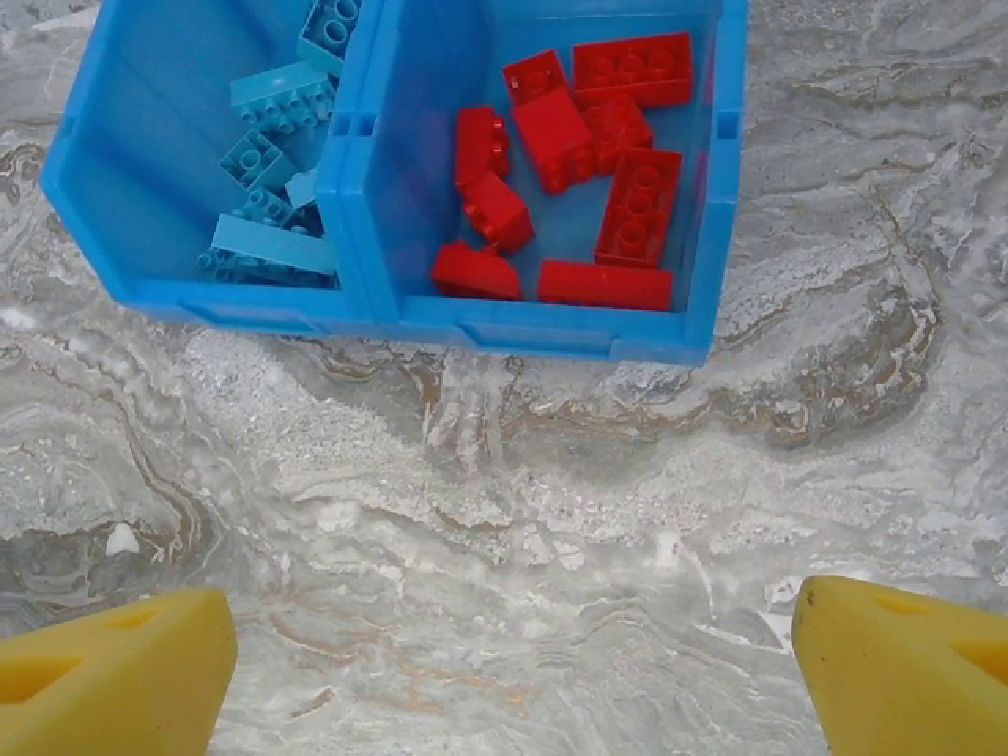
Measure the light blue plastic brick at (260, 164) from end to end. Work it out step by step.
Physical size: about 3.3 cm
Edges: (240, 185), (278, 147)
Size in the image = sqrt((278 - 240)^2 + (185 - 147)^2) = 54 px
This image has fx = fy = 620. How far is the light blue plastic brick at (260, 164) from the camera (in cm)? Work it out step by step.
Depth = focal length * physical size / size in the image = 620 * 3.3 / 54 = 37.9 cm
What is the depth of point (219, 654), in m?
0.091
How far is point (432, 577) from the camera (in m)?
0.311
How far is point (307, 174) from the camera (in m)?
0.347
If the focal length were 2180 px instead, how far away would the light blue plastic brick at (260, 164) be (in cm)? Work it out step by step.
Depth = focal length * physical size / size in the image = 2180 * 3.3 / 54 = 133.2 cm
